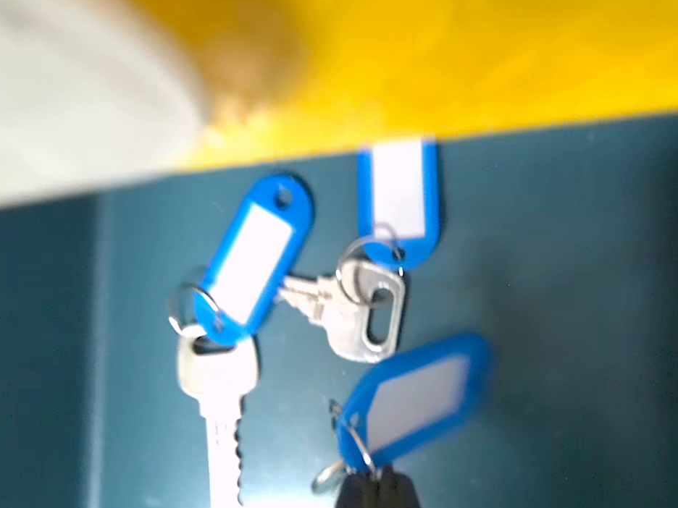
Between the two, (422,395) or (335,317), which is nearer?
(422,395)

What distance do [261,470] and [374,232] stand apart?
0.243 ft

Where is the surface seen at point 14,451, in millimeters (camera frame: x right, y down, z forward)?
(-89, 50, 146)

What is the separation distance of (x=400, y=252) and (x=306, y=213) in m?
0.031

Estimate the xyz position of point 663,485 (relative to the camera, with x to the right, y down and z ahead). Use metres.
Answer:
(0.076, 0.050, 0.112)

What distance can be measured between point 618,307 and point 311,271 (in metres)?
0.084

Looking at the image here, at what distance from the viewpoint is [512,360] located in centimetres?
12.7

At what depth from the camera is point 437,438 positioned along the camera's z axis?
0.433ft

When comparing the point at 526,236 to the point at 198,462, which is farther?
the point at 198,462

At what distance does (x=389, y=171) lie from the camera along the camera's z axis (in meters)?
0.137

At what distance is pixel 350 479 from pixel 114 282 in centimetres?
11.4

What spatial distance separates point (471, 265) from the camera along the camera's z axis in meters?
0.134

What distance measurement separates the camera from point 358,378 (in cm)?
14.4

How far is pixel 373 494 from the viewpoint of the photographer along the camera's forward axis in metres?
0.089

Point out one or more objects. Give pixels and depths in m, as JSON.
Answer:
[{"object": "held blue tag", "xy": [413, 404], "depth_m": 0.121}]

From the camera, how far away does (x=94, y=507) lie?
167mm

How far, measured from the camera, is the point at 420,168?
0.441ft
